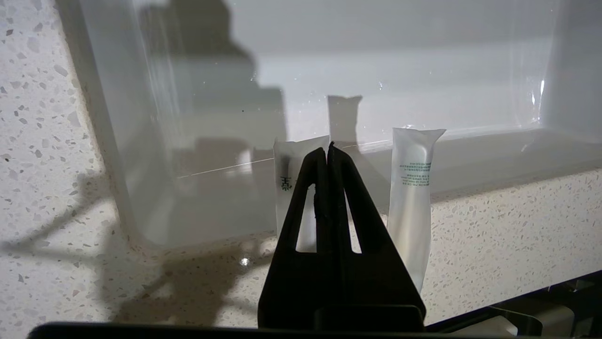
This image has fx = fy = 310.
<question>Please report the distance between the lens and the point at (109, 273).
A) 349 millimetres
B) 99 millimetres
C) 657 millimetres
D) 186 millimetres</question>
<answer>D)</answer>
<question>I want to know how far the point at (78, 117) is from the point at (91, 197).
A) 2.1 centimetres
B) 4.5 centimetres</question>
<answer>B)</answer>
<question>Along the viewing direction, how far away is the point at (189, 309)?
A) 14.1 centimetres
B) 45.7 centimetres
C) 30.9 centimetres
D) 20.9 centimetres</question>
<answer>D)</answer>
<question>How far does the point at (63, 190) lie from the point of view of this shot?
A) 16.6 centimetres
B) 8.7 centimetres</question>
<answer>A)</answer>
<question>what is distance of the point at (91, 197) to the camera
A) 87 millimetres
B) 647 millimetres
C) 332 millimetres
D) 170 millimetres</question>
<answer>D)</answer>
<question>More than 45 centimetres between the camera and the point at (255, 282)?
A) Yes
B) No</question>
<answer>B)</answer>
